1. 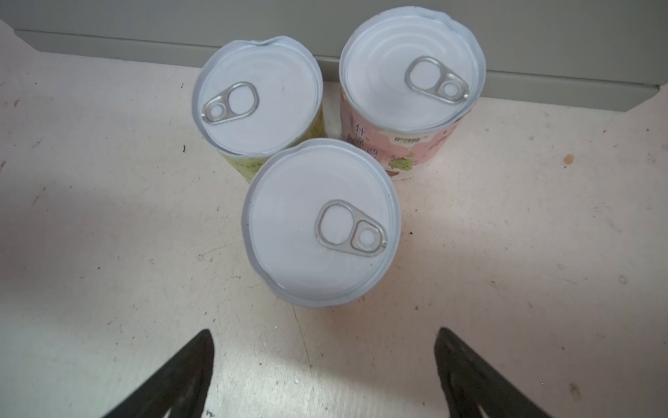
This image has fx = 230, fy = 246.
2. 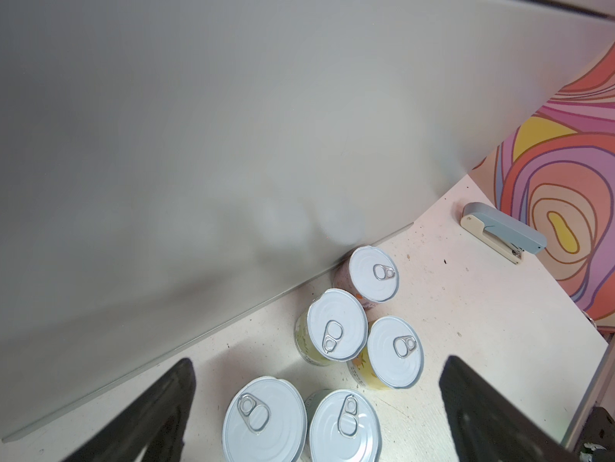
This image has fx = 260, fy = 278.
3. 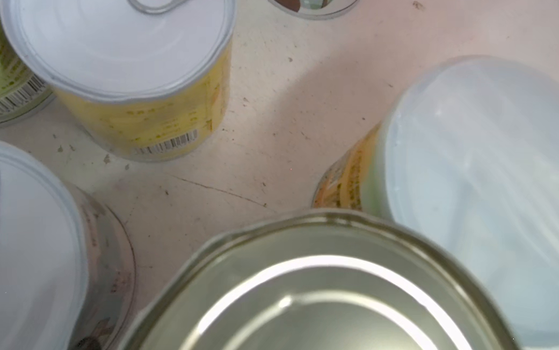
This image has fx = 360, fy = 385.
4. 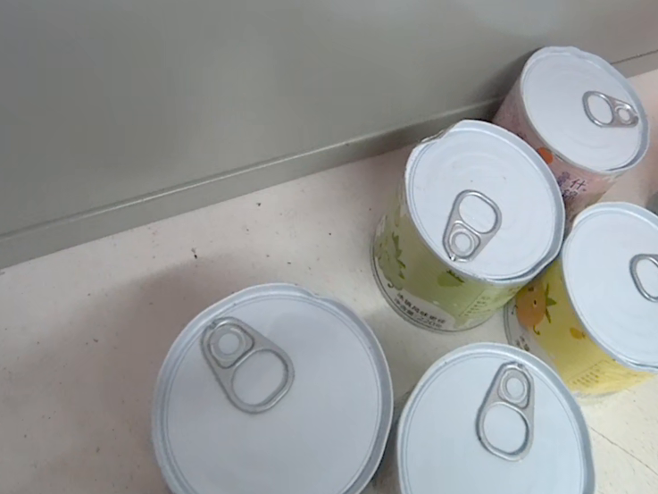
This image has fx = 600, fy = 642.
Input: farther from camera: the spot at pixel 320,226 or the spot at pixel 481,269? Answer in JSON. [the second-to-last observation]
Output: {"result": "spot at pixel 481,269"}
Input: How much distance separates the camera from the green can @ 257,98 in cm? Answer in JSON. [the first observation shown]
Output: {"result_cm": 13.0}
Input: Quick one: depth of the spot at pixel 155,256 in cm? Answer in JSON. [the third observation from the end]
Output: {"result_cm": 11.9}
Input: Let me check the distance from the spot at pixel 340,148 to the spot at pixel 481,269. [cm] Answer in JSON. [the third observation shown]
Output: {"result_cm": 10.2}
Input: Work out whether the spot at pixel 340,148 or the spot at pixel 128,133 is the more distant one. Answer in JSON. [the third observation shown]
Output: {"result": "spot at pixel 340,148"}
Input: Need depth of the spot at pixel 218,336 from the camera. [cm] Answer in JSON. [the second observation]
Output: {"result_cm": 31.2}
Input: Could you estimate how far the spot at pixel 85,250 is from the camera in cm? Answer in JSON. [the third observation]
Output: {"result_cm": 10.0}
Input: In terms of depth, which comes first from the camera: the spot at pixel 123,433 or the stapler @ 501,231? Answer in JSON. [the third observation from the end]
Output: {"result": "spot at pixel 123,433"}
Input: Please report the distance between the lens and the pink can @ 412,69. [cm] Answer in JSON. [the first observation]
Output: {"result_cm": 12.5}
